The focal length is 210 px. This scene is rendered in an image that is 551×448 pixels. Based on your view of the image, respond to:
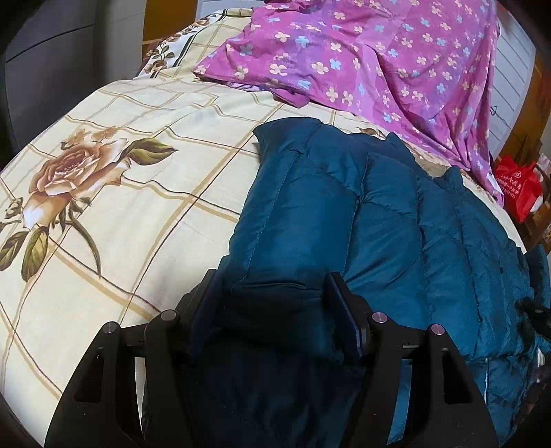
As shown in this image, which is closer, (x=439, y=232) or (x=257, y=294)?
(x=257, y=294)

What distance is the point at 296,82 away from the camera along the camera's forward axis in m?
0.41

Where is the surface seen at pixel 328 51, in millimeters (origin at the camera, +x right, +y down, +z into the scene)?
(148, -464, 409)

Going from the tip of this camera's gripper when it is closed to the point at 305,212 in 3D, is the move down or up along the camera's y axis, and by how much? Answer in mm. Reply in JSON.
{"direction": "up", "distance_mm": 42}

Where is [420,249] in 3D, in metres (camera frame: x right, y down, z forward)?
(0.110, 0.017, 0.129)

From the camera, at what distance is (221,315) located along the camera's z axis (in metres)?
0.10

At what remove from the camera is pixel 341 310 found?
0.277ft

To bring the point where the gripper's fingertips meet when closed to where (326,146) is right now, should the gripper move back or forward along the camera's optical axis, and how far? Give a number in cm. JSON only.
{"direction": "forward", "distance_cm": 2.6}

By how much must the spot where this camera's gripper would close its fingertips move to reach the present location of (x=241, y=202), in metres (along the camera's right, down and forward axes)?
(-0.027, -0.055, 0.052)

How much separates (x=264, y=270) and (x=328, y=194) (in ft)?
0.21

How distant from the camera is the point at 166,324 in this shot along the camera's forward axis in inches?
2.67

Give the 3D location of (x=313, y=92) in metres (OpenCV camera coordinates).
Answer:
(0.097, -0.319, 0.432)

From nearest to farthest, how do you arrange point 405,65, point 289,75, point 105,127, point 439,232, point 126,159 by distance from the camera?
point 439,232
point 126,159
point 105,127
point 289,75
point 405,65

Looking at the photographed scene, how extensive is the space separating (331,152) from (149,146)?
205mm

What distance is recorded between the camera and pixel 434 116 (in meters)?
0.56

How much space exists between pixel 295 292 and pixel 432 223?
139 millimetres

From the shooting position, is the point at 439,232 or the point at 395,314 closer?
the point at 395,314

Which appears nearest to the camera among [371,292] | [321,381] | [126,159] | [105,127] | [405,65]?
[321,381]

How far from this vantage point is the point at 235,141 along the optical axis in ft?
0.81

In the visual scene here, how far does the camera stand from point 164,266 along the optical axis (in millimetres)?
128

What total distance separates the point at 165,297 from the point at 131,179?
132 millimetres

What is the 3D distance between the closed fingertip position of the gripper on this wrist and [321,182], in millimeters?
70

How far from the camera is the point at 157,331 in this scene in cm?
6.3

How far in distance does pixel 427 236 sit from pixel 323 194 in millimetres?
96

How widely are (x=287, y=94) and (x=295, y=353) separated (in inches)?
18.60

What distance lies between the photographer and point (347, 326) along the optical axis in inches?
2.98

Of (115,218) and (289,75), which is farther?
(289,75)
